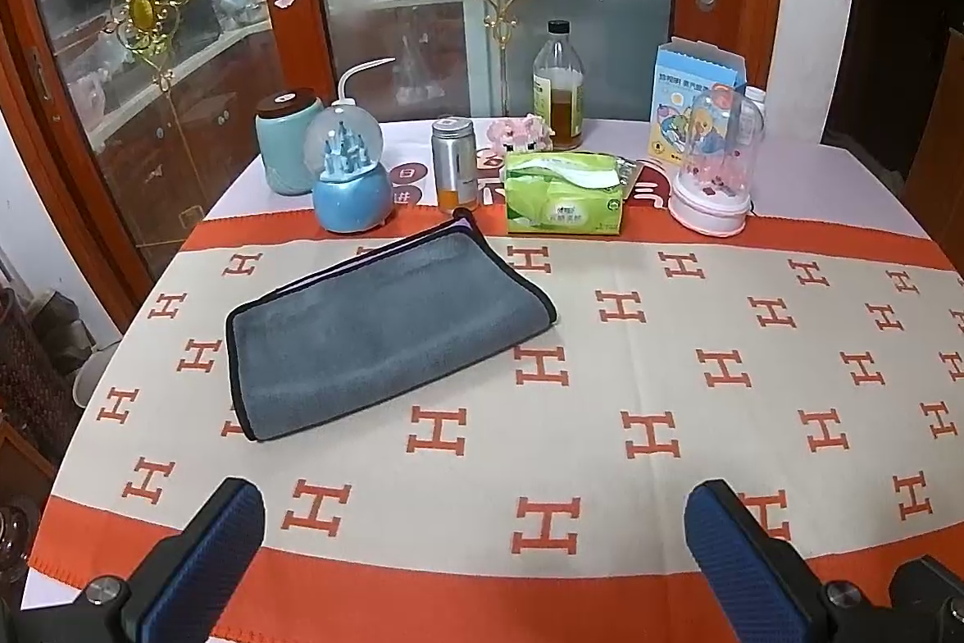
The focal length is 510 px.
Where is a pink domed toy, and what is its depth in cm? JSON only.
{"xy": [715, 167], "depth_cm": 52.9}
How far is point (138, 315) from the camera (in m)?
0.534
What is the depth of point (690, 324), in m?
0.469
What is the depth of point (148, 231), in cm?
113.7
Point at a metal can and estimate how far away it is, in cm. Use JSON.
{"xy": [454, 163], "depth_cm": 57.1}
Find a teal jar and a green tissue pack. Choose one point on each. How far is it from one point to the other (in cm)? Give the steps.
Teal jar: at (288, 143), depth ≈ 62.2 cm
Green tissue pack: at (563, 193), depth ≈ 53.4 cm
Gap in the image plane ≈ 36.7 cm
Depth gap = 62.2 − 53.4 = 8.8 cm
Distance = √(gap in the image plane² + depth gap²) = √(36.7² + 8.8²) = 37.7 cm
